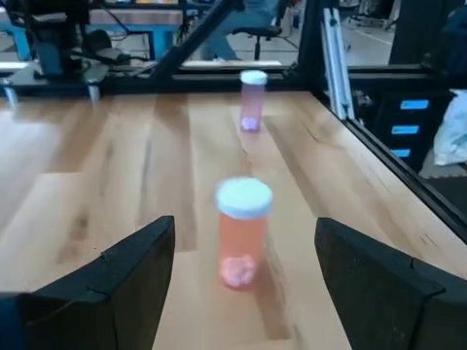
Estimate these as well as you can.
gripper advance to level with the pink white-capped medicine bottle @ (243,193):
0.05 m
